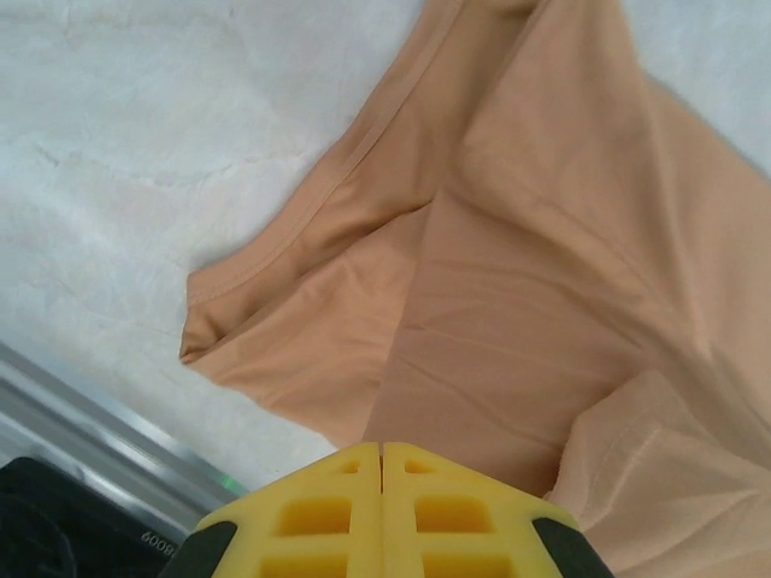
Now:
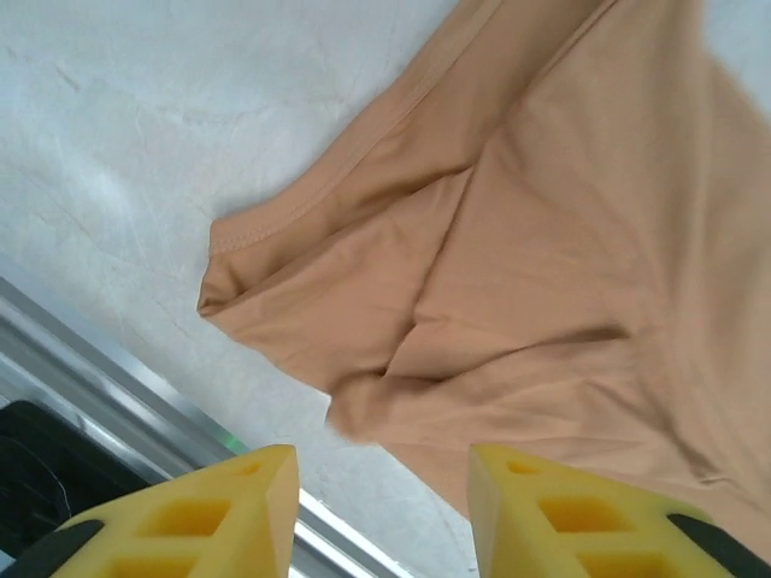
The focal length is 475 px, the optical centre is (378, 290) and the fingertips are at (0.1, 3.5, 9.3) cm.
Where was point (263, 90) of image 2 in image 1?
[226, 151]
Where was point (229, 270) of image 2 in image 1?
[207, 318]
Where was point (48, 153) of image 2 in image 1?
[34, 224]
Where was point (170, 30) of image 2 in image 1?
[138, 104]
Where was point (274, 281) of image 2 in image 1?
[249, 325]
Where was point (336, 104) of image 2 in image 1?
[294, 157]
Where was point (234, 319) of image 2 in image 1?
[214, 364]
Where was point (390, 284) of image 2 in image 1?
[360, 319]
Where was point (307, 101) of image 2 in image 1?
[267, 157]
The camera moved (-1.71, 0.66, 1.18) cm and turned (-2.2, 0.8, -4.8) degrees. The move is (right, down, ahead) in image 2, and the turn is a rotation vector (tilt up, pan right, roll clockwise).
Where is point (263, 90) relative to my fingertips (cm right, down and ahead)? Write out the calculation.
In image 1: (226, 151)
Lens distortion: small
Corrected for the turn = (226, 151) rotated by (2.2, -0.8, 4.8) degrees = (230, 118)
Shift in x = 230 - 263 = -33 px
Pixels from centre = 230 - 378 = -148 px
Depth = (focal length * move right - pixels from centre * move ahead) / shift = (475 * (-1.71) - (-148) * 1.18) / (-33) = (-812.25 - (-174.64)) / (-33) = -637.61 / (-33) = 19.3 cm
Right of the camera = (x - centre x) * depth / focal length = (263 - 378) * 19.3 / 475 = -4.7 cm
Down from the camera = (y - centre y) * depth / focal length = (90 - 290) * 19.3 / 475 = -8.1 cm
Offset = (right, down, depth) - fingertips = (-4.7, -8.1, 19.3) - (0.1, 3.5, 9.3) = (-4.8, -11.6, 10.0) cm
Between the fingers? no
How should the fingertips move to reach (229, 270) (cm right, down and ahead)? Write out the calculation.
In image 1: (207, 318)
Lens distortion: small
Corrected for the turn = (207, 318) rotated by (2.2, -0.8, 4.8) degrees = (199, 285)
Shift in x = 199 - 229 = -30 px
Pixels from centre = 199 - 378 = -179 px
Depth = (focal length * move right - pixels from centre * move ahead) / shift = (475 * (-1.71) - (-179) * 1.18) / (-30) = (-812.25 - (-211.22)) / (-30) = -601.03 / (-30) = 20.0 cm
Right of the camera = (x - centre x) * depth / focal length = (229 - 378) * 20.0 / 475 = -6.3 cm
Down from the camera = (y - centre y) * depth / focal length = (270 - 290) * 20.0 / 475 = -0.8 cm
Offset = (right, down, depth) - fingertips = (-6.3, -0.8, 20.0) - (0.1, 3.5, 9.3) = (-6.4, -4.3, 10.7) cm
Between the fingers? no
